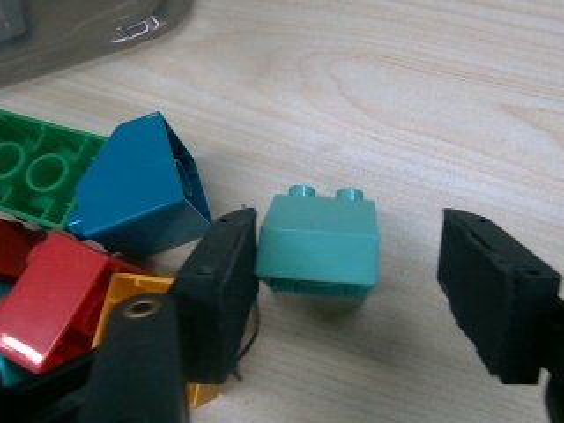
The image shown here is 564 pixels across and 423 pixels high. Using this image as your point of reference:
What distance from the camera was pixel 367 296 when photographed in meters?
0.123

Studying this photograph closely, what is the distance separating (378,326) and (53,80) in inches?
6.46

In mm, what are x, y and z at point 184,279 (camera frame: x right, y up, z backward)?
(-17, -12, -70)

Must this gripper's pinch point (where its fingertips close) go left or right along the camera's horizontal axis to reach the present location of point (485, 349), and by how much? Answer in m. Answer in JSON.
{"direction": "right", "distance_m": 0.022}

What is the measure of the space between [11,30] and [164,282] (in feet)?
0.476

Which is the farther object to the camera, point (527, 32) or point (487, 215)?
point (527, 32)

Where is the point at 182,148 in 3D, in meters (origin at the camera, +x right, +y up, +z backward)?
(-0.034, 0.022, -0.136)

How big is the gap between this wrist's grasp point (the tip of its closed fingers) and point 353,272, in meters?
0.026

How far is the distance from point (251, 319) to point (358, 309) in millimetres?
35

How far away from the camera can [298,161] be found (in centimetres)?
14.3

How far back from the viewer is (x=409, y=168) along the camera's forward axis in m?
0.136

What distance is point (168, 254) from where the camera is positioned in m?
0.137

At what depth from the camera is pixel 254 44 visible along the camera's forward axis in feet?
0.537

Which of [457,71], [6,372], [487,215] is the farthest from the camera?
[457,71]

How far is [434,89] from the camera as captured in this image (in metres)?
0.147

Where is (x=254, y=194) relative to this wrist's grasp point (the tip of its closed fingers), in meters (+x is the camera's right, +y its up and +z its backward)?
(-0.029, 0.015, -0.029)

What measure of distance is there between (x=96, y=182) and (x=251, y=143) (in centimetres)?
5.6

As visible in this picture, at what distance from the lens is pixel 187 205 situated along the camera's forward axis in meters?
0.111

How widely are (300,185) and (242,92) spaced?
0.063 meters

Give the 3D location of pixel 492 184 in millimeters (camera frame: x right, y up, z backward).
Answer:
(76, 10, -131)

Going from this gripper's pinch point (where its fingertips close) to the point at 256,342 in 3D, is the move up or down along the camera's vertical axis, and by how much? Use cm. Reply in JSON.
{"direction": "down", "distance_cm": 3.3}

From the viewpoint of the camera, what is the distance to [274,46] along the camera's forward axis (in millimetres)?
162

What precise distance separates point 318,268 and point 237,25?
12.7cm

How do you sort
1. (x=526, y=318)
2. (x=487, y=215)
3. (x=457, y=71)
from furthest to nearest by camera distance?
(x=457, y=71) → (x=487, y=215) → (x=526, y=318)

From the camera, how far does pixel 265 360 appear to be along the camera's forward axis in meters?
0.121

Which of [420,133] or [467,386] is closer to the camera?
[467,386]
